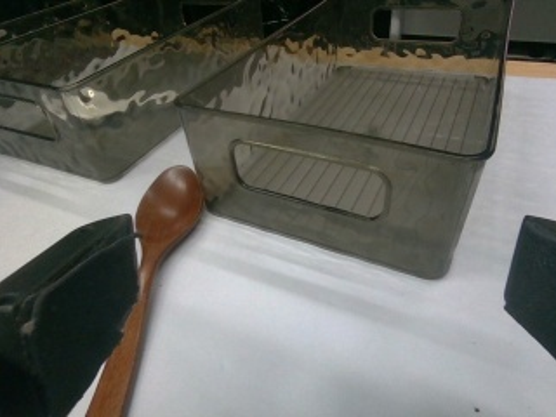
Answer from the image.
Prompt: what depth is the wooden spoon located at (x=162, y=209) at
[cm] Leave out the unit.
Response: 23.4

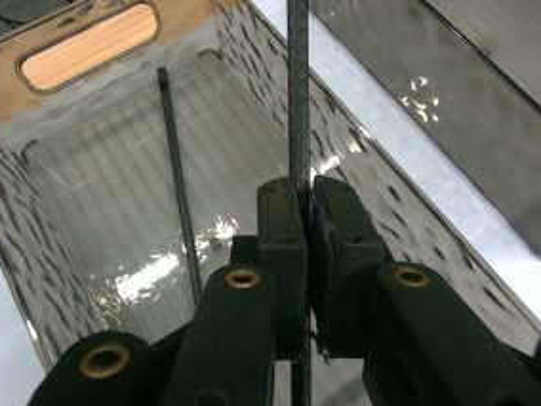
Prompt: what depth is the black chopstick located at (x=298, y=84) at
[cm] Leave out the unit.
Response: 9.9

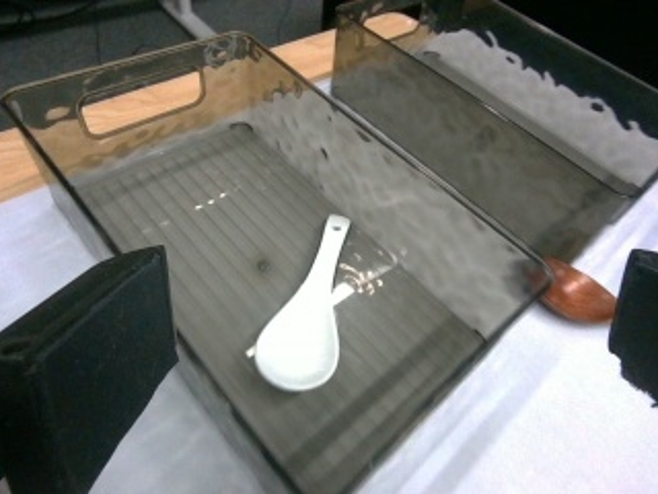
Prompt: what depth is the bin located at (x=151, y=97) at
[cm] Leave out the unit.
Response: 38.0

